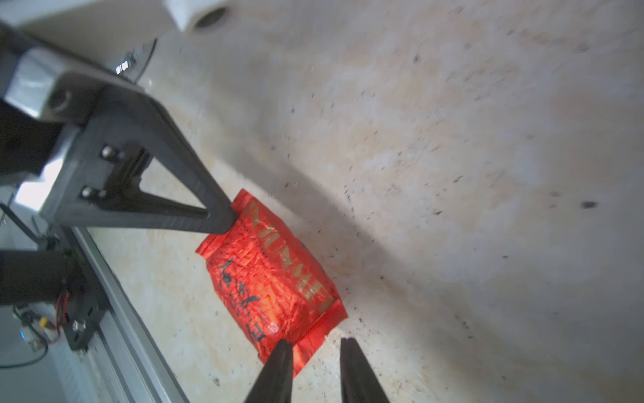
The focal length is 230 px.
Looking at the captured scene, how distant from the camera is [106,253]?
289mm

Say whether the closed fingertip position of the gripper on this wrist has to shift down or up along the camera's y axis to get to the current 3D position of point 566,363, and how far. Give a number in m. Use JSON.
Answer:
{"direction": "down", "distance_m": 0.019}

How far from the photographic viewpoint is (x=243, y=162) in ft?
0.722

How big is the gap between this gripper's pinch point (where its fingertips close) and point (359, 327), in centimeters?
6.9

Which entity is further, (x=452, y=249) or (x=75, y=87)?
(x=452, y=249)

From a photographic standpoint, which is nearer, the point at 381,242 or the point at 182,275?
the point at 381,242

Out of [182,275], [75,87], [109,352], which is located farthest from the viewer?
[109,352]

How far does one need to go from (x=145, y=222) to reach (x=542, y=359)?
215 mm

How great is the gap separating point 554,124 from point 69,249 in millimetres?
505

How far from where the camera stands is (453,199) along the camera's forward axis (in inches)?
5.70

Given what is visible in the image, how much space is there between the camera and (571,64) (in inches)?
5.18

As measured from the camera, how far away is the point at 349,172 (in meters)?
0.176

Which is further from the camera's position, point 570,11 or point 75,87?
point 570,11

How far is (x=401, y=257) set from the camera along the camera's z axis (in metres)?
0.151

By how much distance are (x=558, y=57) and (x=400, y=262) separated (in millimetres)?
147

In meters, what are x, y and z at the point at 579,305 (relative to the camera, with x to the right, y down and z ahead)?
(0.134, 0.043, 0.114)

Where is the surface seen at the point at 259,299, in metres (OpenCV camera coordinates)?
(-0.030, 0.041, 0.118)

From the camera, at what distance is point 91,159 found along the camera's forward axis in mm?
96

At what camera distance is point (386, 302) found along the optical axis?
151 mm

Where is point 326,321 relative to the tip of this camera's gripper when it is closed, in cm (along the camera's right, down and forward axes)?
(0.4, 0.0, 1.9)

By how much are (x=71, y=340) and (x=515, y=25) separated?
510 millimetres

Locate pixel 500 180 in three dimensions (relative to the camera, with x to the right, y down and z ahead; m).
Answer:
(0.111, -0.019, 0.136)

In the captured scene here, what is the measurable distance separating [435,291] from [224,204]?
13.6 centimetres

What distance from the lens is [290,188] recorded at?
0.637 feet

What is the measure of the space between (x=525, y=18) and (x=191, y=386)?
1.201ft

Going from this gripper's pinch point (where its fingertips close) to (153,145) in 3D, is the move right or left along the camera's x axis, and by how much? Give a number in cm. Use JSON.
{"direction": "left", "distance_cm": 7.5}

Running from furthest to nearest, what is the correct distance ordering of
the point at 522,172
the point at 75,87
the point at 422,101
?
the point at 422,101, the point at 522,172, the point at 75,87
